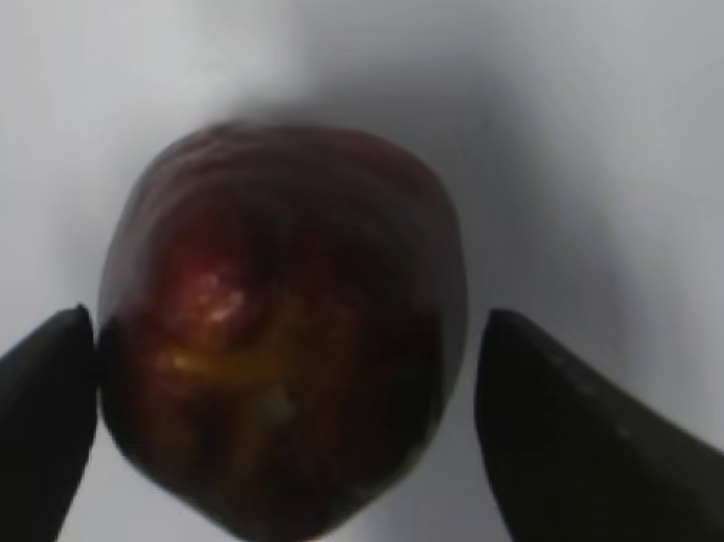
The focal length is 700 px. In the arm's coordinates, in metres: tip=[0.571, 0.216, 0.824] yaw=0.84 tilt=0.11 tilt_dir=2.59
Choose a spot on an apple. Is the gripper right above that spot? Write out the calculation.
Apple: at (283, 319)
Going straight down, the gripper lands at: (285, 368)
Error right in the picture ≈ -0.001 m
Error up in the picture ≈ 0.021 m
Picture right, in the arm's axes = (cos(yaw), sin(yaw)) = (cos(0.84), sin(0.84)) = (0.667, 0.745)
Picture up, in the arm's axes = (-sin(yaw), cos(yaw)) = (-0.745, 0.667)
Move = error right · picture right + error up · picture up = -0.001 · (0.667, 0.745) + 0.021 · (-0.745, 0.667) = (-0.016, 0.013) m
Target = tip + move = (0.571, 0.216) + (-0.016, 0.013) = (0.555, 0.229) m
Length of the move = √((-0.016)² + 0.013²) = 0.021 m
Lined up (within 0.02 m)? 0.021 ≥ 0.02, so no
